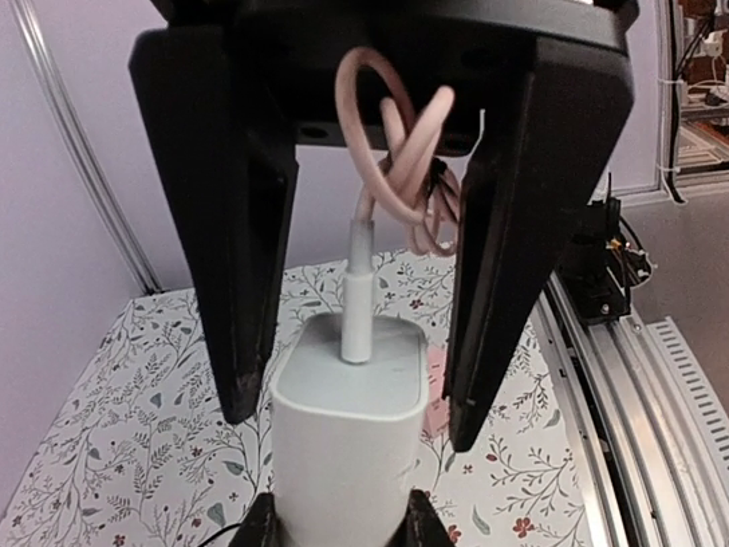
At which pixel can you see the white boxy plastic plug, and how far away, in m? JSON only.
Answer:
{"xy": [346, 459], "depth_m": 0.070}

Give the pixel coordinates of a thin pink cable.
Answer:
[404, 164]

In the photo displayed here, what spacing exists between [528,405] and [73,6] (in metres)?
0.898

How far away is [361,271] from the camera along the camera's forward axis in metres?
0.081

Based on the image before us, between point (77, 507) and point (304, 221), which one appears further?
point (304, 221)

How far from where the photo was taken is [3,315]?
0.515 metres

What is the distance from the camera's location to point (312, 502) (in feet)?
0.245

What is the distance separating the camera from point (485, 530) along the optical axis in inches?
13.47

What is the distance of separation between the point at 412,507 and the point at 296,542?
0.080 ft

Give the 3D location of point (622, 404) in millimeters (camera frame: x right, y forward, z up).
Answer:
(265, 404, -132)

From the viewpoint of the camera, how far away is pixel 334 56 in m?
0.079

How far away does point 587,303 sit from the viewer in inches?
20.48

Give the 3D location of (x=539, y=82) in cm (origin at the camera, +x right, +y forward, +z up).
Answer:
(2.8, 6.4, 3.0)

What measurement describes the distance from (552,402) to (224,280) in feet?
1.432

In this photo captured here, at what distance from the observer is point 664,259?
1.843ft

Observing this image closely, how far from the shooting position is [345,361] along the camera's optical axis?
8.2 cm

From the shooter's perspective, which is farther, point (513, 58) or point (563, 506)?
point (563, 506)

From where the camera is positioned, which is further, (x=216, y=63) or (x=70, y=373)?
(x=70, y=373)
